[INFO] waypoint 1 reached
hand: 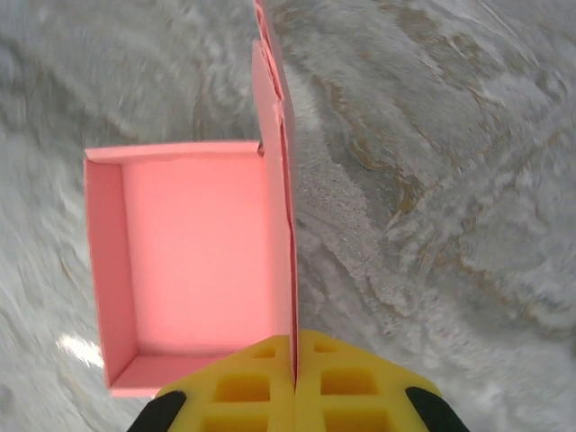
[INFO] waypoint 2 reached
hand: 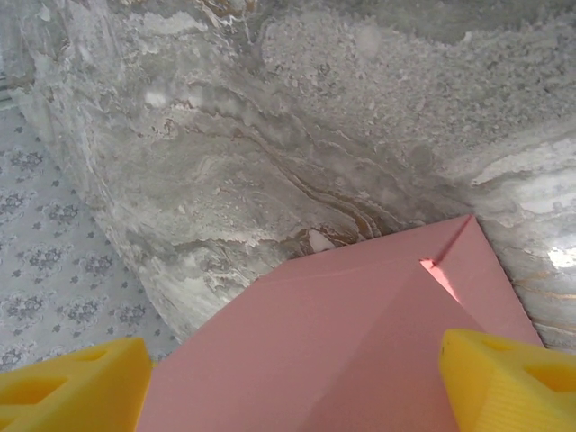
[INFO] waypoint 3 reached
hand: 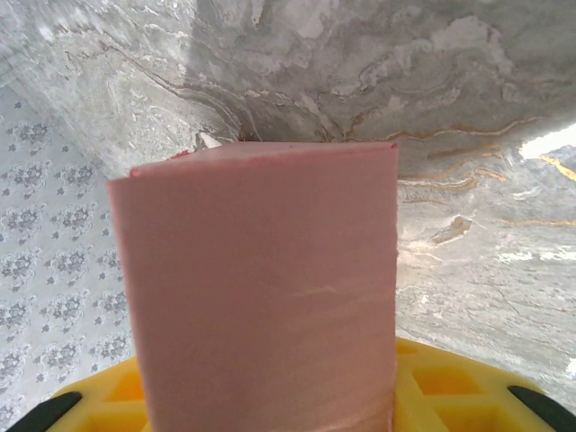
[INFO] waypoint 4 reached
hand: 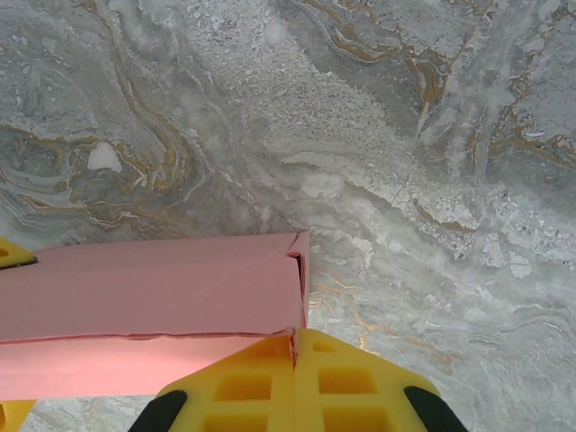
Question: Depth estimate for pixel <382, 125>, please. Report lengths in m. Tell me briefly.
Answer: From the lens, pixel <382, 125> is about 0.204 m away.

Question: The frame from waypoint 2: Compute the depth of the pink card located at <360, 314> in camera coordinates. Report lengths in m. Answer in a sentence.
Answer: The z-distance from the camera to the pink card located at <360, 314> is 0.121 m.

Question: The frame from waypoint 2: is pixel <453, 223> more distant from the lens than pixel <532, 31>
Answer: yes

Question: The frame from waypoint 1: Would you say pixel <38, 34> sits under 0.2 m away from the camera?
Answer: no

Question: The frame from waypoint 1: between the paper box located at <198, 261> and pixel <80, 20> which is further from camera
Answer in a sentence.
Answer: Of the paper box located at <198, 261> and pixel <80, 20>, the one sitting further away is pixel <80, 20>.

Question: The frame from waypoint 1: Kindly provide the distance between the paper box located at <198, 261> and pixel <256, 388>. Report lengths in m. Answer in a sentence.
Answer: The Euclidean distance from the paper box located at <198, 261> to pixel <256, 388> measures 0.185 m.

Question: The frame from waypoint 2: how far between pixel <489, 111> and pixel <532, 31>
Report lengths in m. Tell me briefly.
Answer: From pixel <489, 111> to pixel <532, 31> it is 0.028 m.

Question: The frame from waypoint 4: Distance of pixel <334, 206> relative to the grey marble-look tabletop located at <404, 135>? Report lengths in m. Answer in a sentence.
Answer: The straight-line distance between the grey marble-look tabletop located at <404, 135> and pixel <334, 206> is 0.058 m.

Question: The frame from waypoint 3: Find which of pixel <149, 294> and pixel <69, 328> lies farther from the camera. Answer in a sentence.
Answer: Comparing how far pixel <149, 294> and pixel <69, 328> are from the camera, the farther is pixel <69, 328>.

